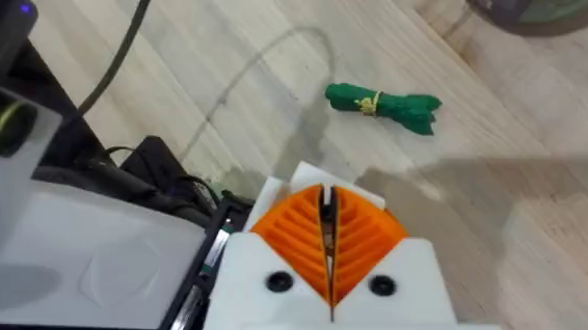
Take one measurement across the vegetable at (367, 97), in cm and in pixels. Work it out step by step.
Real size ~ 10.1 cm
Endpoints: (327, 86), (435, 117)
Apparent size = sqrt((435 - 327)**2 + (117 - 86)**2) = 112 px
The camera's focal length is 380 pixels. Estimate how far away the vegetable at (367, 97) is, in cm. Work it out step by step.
Depth = focal length * real size / apparent size = 380 * 10.1 / 112 = 34.3 cm
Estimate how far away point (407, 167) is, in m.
0.355
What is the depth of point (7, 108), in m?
0.133
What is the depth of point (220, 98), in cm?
41.5
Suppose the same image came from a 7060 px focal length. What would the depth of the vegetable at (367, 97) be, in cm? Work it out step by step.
Depth = focal length * real size / apparent size = 7060 * 10.1 / 112 = 636.7 cm
